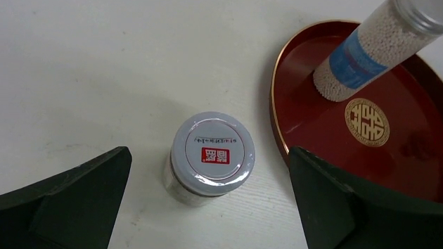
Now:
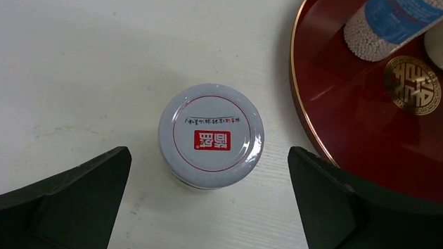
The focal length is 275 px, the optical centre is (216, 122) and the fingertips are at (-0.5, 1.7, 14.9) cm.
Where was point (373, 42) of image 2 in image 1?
[336, 86]
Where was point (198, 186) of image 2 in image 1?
[203, 192]
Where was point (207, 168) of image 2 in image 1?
[211, 177]
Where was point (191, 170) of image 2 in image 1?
[199, 178]
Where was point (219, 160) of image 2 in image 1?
[221, 171]
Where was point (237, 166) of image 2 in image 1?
[234, 176]
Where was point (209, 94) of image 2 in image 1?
[213, 120]
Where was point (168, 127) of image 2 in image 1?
[181, 144]
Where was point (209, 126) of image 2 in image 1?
[213, 145]
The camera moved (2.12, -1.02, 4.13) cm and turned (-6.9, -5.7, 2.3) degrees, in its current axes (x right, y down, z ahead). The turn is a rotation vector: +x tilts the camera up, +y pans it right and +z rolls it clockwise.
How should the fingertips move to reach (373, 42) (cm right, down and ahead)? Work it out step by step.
Match in image 1: (336, 86)
Lens distortion: small
With the camera's turn undone = (336, 86) rotated by (6.9, 5.7, -2.3) degrees = (371, 43)
Shift in x = 371 - 373 = -2 px, too small to triangulate
Depth ≈ 27.0 cm
Right of the camera ≈ 15.6 cm
Down from the camera ≈ -8.0 cm
From the fingertips = (right, down, depth) - fingertips = (15.6, -8.0, 27.0) - (-0.5, 1.7, 14.9) = (16.1, -9.7, 12.1) cm
Between the fingers? no
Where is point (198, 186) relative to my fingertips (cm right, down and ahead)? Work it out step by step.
Match in image 1: (203, 192)
Lens distortion: small
With the camera's turn undone = (203, 192) rotated by (6.9, 5.7, -2.3) degrees = (232, 158)
Shift in x = 232 - 198 = 34 px
Pixels from centre = 232 - 216 = 16 px
Depth = (focal length * move right - pixels from centre * move ahead) / shift = (275 * 2.12 - 16 * 4.13) / 34 = (583 - 66.08) / 34 = 516.92 / 34 = 15.2 cm
Right of the camera = (x - centre x) * depth / focal length = (198 - 216) * 15.2 / 275 = -1.0 cm
Down from the camera = (y - centre y) * depth / focal length = (186 - 122) * 15.2 / 275 = 3.5 cm
From the fingertips = (right, down, depth) - fingertips = (-1.0, 3.5, 15.2) - (-0.5, 1.7, 14.9) = (-0.5, 1.8, 0.3) cm
Between the fingers? maybe
